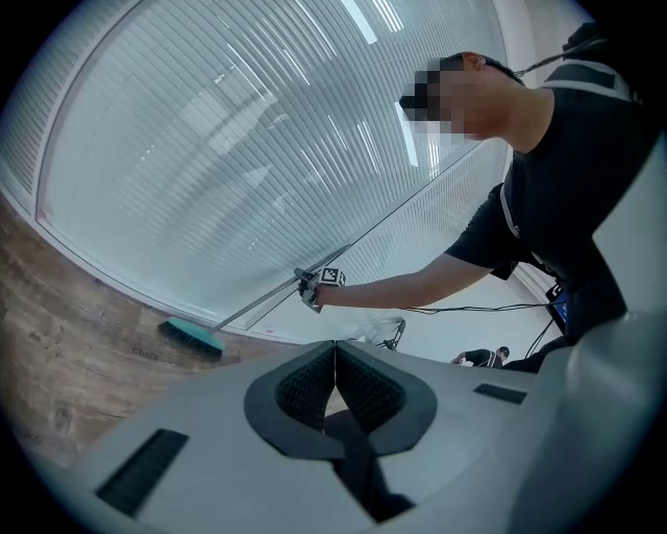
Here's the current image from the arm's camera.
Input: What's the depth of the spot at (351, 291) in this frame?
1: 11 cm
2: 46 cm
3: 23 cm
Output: 2
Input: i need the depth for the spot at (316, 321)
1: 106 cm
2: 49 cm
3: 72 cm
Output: 1
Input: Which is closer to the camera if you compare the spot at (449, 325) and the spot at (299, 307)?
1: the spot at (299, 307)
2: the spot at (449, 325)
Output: 1
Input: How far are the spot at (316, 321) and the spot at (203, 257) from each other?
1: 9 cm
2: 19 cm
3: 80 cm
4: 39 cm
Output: 3
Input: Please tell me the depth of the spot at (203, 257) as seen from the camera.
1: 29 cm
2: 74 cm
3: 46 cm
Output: 3
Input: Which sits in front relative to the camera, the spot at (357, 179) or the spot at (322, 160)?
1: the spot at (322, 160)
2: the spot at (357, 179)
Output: 1
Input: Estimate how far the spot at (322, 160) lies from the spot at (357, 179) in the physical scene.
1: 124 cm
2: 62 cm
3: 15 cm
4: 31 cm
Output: 3
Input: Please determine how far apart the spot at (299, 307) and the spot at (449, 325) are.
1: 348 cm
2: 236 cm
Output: 2
